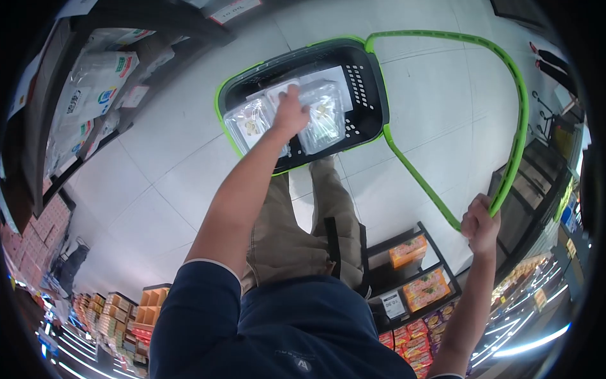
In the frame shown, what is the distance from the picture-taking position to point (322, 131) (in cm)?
52.6

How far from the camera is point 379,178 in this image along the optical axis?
128.5cm

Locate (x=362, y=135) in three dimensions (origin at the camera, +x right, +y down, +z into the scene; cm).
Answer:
(21.3, -19.3, 65.6)

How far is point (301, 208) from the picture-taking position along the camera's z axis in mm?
1251

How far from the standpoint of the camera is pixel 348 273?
47.2 cm

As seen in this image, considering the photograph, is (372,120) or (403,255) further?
(403,255)

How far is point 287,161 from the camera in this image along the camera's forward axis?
70.7 centimetres

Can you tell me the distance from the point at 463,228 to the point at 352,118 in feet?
1.988

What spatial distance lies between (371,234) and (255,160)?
1.600m

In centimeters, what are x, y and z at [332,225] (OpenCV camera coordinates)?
(8.2, 10.0, 53.3)

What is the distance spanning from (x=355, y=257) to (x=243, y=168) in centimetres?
39.9

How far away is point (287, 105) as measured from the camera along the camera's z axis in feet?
1.331

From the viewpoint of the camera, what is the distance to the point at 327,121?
51.3 centimetres

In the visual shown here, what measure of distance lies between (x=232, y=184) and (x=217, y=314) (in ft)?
0.634

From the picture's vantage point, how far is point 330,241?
1.648 feet

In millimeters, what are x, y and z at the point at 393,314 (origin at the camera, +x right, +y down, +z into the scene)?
(727, 992, 1206)

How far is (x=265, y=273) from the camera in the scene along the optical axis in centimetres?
42.6

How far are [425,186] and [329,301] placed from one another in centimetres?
35.1

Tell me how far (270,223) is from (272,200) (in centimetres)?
10.1
